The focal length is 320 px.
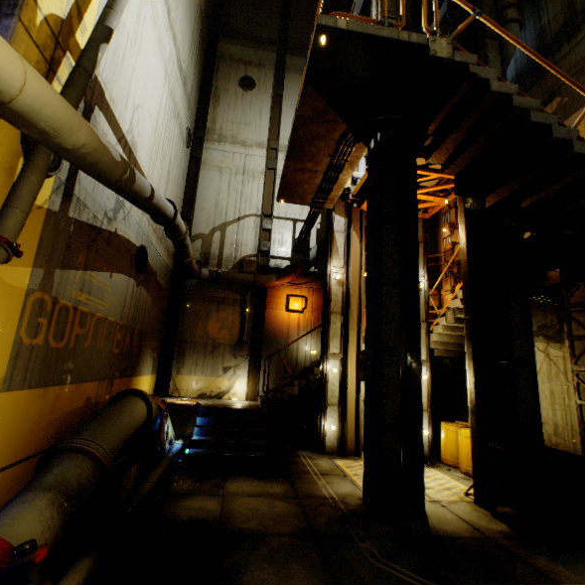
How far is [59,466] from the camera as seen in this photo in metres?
3.96

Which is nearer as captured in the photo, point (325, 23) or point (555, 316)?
point (325, 23)

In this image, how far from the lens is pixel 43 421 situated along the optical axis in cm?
500

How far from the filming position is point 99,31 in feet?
16.1

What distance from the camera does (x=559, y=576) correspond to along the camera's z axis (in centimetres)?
446

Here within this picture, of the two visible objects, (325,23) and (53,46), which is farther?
(325,23)

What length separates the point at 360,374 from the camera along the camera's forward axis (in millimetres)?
6796

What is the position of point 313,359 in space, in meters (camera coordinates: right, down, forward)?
(0.83, 2.74, 13.08)

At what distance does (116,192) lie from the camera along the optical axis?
15.7ft

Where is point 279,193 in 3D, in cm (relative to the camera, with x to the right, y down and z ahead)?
(-46, -330, 1060)

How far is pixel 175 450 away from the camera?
798 cm

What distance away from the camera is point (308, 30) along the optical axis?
16841 millimetres

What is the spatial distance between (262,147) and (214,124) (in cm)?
248

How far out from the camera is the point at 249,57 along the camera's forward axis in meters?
15.9

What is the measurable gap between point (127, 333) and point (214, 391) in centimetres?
487

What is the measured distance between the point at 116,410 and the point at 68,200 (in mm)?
3673

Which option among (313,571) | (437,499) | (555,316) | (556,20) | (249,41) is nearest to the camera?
(313,571)

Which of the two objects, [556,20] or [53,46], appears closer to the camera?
[53,46]

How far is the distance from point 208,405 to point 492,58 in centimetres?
1302

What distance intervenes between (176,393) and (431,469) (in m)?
8.94

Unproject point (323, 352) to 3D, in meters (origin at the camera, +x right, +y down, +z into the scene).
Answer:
(1.00, 1.99, 10.64)

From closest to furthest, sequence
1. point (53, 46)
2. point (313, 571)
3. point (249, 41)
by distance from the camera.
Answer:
point (313, 571) < point (53, 46) < point (249, 41)

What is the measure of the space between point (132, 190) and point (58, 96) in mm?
2087
